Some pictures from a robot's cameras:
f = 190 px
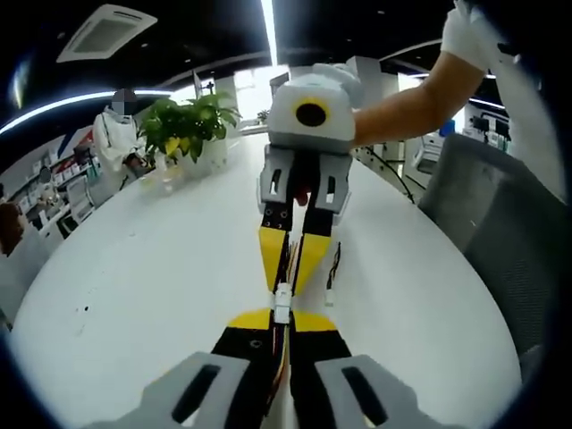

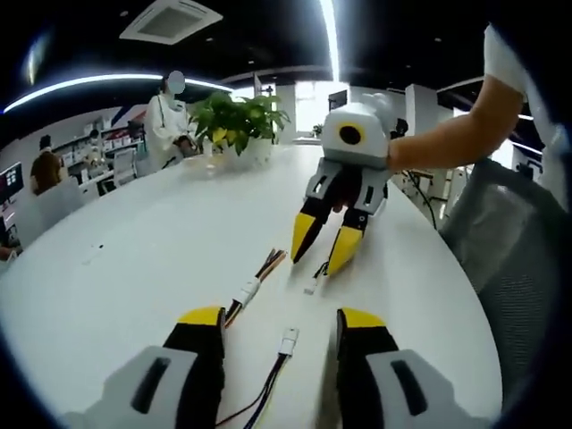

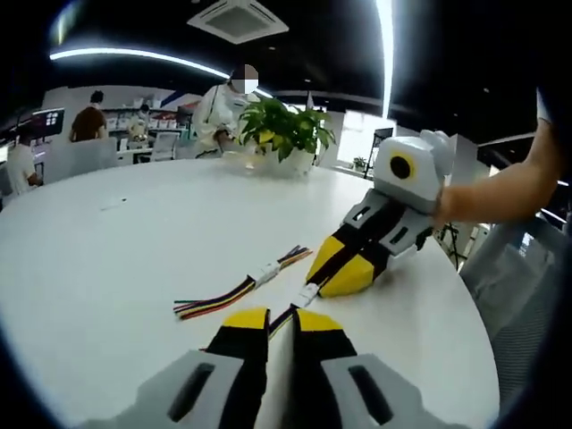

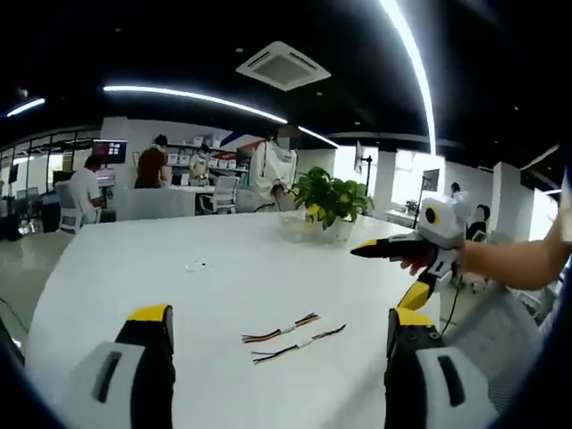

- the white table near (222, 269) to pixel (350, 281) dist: 36.3 cm
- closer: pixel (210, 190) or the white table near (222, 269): the white table near (222, 269)
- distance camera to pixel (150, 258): 45.8 cm
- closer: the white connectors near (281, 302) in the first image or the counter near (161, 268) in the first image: the white connectors
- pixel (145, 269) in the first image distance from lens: 23.5 cm
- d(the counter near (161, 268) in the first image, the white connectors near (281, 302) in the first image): 21.4 cm
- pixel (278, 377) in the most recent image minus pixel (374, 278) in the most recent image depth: -33.0 cm
